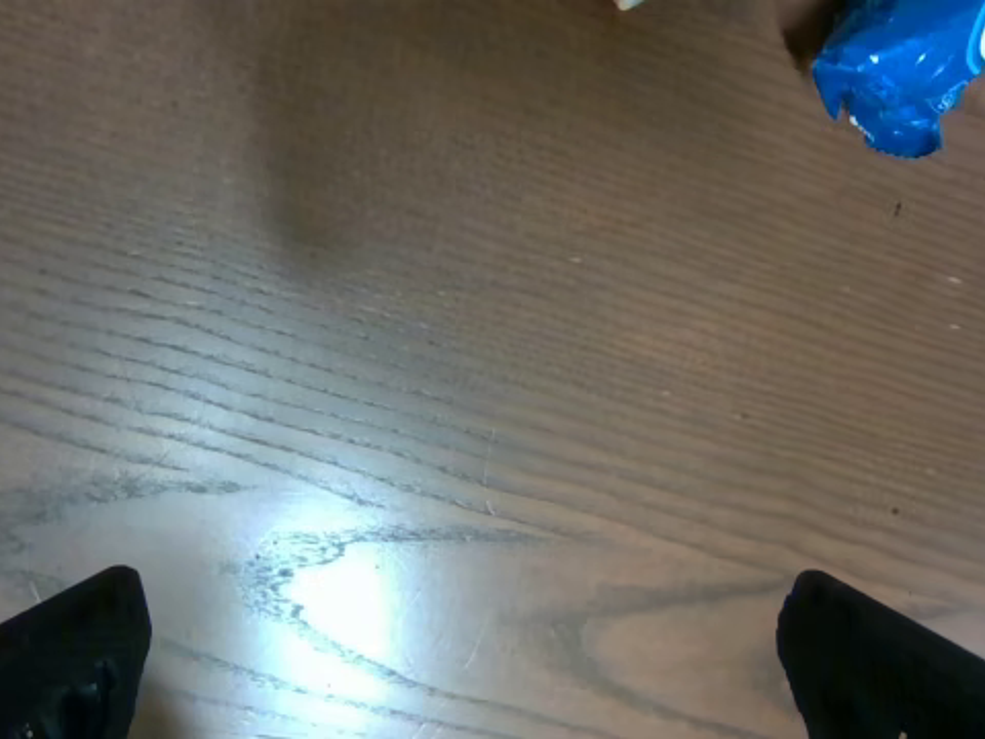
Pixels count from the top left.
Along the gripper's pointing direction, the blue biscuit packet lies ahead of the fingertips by 0.13 meters.
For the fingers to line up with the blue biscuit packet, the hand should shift 0.13 meters to the right.
